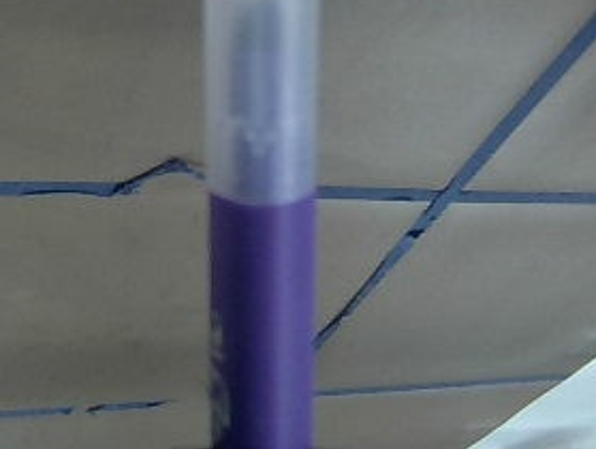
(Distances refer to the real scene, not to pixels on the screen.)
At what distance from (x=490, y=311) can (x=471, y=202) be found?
0.144 meters

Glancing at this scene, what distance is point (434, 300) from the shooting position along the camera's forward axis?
573 millimetres

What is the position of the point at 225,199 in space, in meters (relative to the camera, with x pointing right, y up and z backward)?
(-0.010, 0.003, -0.135)

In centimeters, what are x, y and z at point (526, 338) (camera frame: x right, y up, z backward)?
(14.6, -7.3, -66.3)

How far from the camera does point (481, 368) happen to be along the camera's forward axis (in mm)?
696

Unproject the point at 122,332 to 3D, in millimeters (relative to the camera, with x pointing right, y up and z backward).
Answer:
(-92, -57, -517)

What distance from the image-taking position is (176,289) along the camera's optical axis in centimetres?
48.9

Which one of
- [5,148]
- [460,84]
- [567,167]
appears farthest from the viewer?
[567,167]

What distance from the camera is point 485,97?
40.4 cm

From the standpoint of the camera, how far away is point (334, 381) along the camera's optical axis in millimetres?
653

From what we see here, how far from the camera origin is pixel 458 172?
45.1 centimetres

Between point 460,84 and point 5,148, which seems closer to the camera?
point 5,148

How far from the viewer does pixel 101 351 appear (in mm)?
533

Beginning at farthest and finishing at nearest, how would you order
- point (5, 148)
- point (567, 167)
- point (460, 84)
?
point (567, 167) > point (460, 84) > point (5, 148)

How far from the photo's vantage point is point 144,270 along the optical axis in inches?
18.26

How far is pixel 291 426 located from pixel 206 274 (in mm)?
340

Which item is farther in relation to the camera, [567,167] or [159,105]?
[567,167]

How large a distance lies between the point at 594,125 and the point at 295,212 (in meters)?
0.336

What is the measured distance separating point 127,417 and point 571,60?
36.5 centimetres

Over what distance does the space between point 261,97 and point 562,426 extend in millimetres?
1102

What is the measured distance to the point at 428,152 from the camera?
1.418 feet

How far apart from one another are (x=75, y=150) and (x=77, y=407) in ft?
0.875
